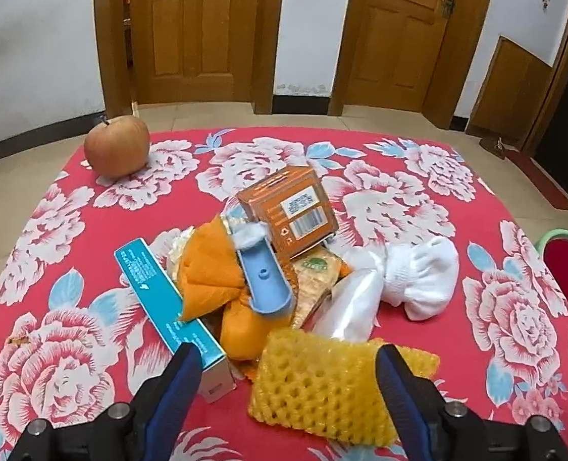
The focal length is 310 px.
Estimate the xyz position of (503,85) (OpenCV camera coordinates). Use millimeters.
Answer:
(1650, -1183, 1752)

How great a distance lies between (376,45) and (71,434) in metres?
2.252

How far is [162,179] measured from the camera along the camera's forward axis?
29.5 cm

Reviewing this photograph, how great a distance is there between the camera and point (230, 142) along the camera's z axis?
356mm

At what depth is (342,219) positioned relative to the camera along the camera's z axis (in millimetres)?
268

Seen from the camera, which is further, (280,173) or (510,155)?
(510,155)

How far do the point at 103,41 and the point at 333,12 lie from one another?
1235 mm

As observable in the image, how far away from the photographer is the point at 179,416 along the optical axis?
8.1 cm

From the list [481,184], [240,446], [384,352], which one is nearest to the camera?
[384,352]

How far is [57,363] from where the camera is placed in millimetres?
147

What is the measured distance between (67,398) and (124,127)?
9.46 inches

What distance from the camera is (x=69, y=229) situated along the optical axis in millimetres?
236

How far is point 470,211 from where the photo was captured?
306mm

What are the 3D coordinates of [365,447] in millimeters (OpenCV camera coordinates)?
(44, 116, 133)

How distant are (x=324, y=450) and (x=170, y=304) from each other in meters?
0.110

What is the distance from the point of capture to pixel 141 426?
0.062 m

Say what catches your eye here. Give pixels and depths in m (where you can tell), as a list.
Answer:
- blue plastic scoop [266,282]: 0.146 m
- apple [118,146]: 0.262 m
- orange box [291,212]: 0.181 m
- teal carton [170,312]: 0.132 m
- clear plastic bag [354,305]
- white sock [422,277]: 0.186 m

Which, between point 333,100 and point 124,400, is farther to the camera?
point 333,100
